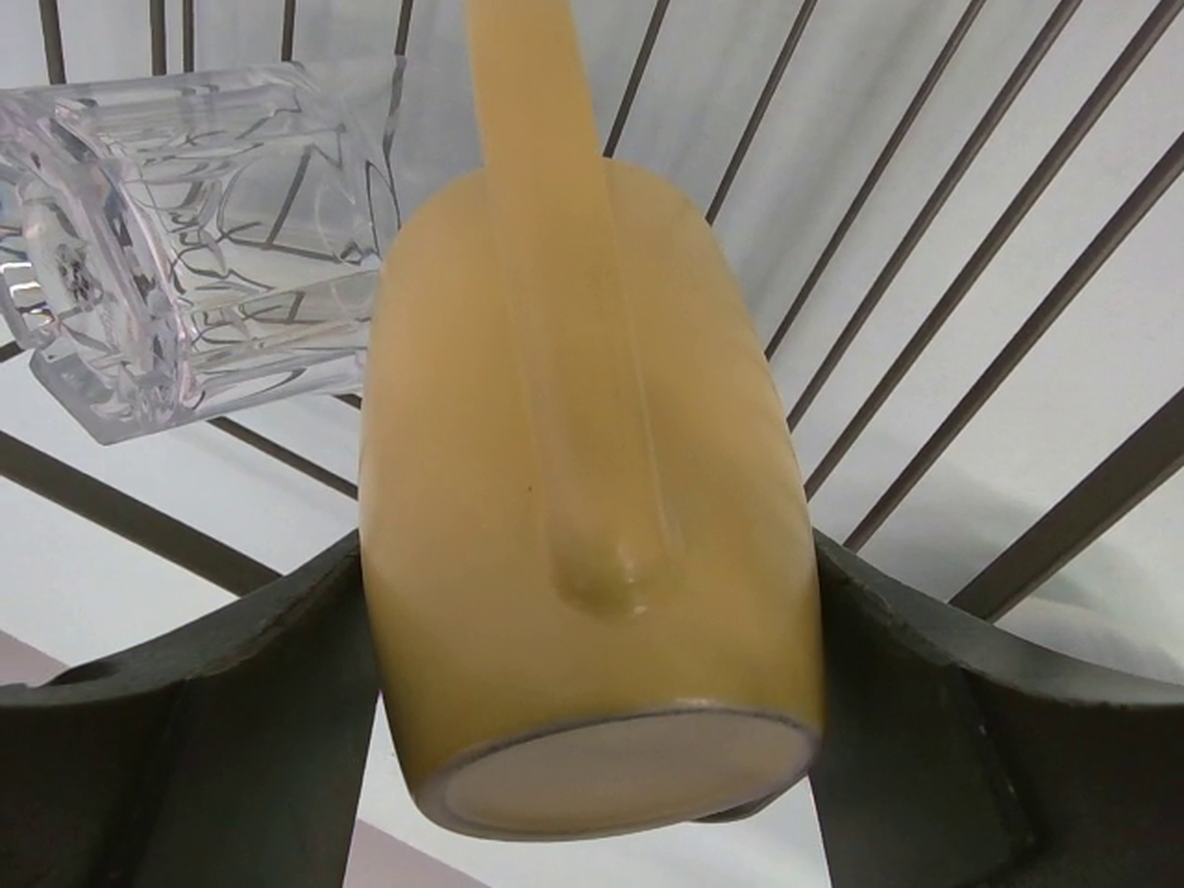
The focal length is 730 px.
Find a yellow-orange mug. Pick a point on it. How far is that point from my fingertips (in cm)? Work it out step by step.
Where the fingertips would meet: pixel (589, 535), depth ≈ 14.9 cm
Yellow-orange mug: pixel (557, 465), depth ≈ 7.9 cm
Ahead = object depth - fingertip depth = 7.9 - 14.9 = -7.0 cm
Right of the fingertips ≈ -0.3 cm
Down from the fingertips ≈ -1.6 cm
Total distance = √(ahead² + right² + down²) = √((-7.0)² + (-0.3)² + (-1.6)²) = 7.2 cm
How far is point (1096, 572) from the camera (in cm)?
22.8
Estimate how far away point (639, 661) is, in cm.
7.9
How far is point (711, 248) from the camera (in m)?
0.123
